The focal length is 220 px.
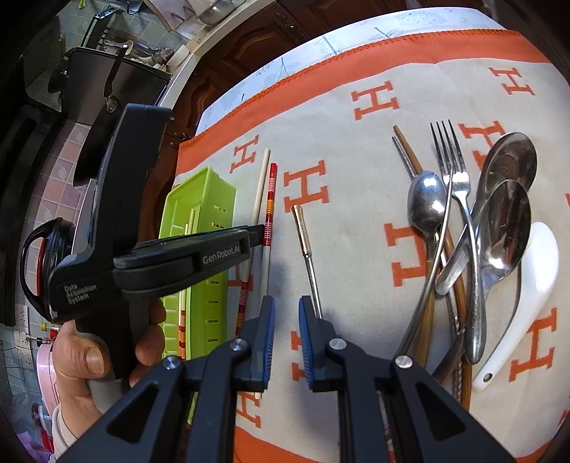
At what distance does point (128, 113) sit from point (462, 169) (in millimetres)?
209

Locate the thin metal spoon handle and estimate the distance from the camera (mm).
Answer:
(306, 242), 180 mm

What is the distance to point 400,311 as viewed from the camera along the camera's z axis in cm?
12.6

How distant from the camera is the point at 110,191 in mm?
71

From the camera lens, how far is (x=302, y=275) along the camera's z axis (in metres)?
0.179

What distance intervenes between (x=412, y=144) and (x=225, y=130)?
289 millimetres

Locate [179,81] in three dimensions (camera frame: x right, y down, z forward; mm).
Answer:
(-317, -482, 453)

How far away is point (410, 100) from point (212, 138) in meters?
0.314

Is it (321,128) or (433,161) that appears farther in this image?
(321,128)

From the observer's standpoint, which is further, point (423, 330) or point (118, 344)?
point (423, 330)

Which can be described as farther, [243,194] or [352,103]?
[243,194]

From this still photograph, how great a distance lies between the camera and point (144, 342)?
9.9cm

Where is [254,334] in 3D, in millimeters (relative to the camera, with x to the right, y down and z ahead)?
(-14, 39, 89)

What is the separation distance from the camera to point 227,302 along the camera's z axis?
227 mm

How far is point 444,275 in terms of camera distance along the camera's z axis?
106mm

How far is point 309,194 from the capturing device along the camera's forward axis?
19.1 cm

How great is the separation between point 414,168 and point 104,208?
0.191 meters

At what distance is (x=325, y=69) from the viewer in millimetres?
214
